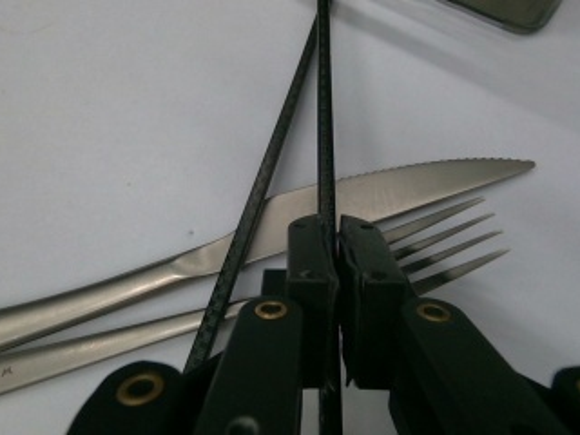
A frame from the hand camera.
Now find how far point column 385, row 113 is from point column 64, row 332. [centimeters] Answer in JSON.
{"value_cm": 13.8}
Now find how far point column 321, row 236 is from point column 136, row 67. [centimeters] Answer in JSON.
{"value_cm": 12.5}
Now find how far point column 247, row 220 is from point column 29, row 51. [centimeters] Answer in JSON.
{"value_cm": 13.5}
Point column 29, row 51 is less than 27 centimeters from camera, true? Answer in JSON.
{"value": true}
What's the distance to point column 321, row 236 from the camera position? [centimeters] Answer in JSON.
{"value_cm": 9.4}
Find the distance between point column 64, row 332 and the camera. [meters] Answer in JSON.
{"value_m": 0.132}
